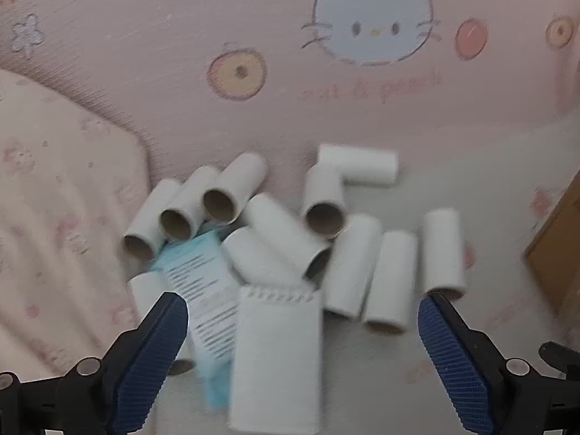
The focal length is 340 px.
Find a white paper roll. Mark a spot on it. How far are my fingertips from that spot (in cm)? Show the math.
Where the fingertips would meet: pixel (308, 293), depth ≈ 13.1 cm
White paper roll: pixel (353, 260), depth ≈ 32.5 cm
Forward = object depth - fingertip depth = 32.5 - 13.1 = 19.4 cm
Right of the fingertips ≈ 4.3 cm
Down from the fingertips ≈ 1.9 cm
Total distance = √(forward² + right² + down²) = √(19.4² + 4.3² + 1.9²) = 20.0 cm
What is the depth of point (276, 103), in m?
0.38
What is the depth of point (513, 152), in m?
0.48
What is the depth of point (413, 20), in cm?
39.5
